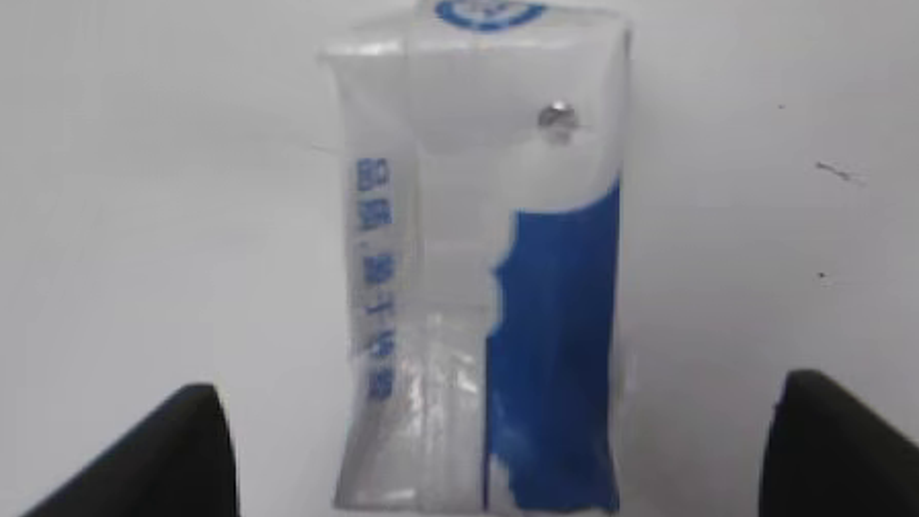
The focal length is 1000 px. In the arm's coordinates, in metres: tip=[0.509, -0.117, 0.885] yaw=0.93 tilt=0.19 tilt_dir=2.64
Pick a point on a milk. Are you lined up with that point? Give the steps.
Milk: at (478, 259)
Where the gripper would land: (503, 463)
Error right in the image ≈ -0.003 m
Error up in the image ≈ 0.025 m
Image right, in the arm's axes = (cos(yaw), sin(yaw)) = (cos(0.93), sin(0.93)) = (0.598, 0.802)
Image up, in the arm's axes = (-sin(yaw), cos(yaw)) = (-0.802, 0.598)
Move = error right × image right + error up × image up = -0.003 × (0.598, 0.802) + 0.025 × (-0.802, 0.598) = (-0.022, 0.013) m
Target = tip + move = (0.509, -0.117) + (-0.022, 0.013) = (0.487, -0.104) m
Length of the move = √((-0.022)² + 0.013²) = 0.026 m
Lined up (within 0.02 m)? 0.026 ≥ 0.02, so no
